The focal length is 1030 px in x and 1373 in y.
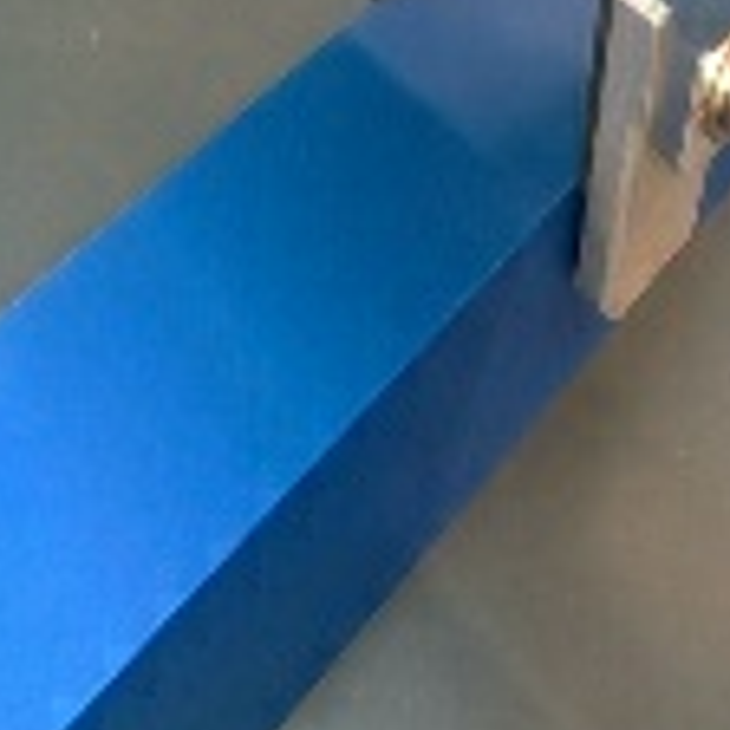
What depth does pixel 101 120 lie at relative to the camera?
0.19 metres

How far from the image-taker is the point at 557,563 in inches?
5.58

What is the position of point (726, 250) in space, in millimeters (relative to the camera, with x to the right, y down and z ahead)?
(60, -14, 165)

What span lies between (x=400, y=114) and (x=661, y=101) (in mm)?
40

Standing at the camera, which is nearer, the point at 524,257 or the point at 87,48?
the point at 524,257

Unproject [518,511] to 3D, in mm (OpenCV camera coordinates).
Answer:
(22, 16, 146)

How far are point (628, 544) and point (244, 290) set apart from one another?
60mm

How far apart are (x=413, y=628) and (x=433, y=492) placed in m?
0.01

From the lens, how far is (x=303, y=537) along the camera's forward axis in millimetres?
130

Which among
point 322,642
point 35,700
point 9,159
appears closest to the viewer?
point 35,700

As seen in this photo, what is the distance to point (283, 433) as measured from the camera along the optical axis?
126 mm

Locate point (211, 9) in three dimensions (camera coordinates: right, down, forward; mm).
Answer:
(-29, -51, 198)

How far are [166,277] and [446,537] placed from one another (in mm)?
47

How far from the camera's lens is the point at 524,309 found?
0.15 m

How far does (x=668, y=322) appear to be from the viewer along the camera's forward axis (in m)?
0.16

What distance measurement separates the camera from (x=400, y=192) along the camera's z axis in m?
0.14

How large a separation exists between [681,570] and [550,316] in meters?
0.04

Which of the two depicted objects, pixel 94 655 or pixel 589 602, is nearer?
pixel 94 655

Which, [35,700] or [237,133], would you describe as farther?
[237,133]

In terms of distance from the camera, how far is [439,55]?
0.507ft

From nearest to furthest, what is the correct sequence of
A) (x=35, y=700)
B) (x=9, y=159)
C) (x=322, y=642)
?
(x=35, y=700), (x=322, y=642), (x=9, y=159)

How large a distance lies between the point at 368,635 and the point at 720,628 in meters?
0.05

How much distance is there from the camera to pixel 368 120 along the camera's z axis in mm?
149
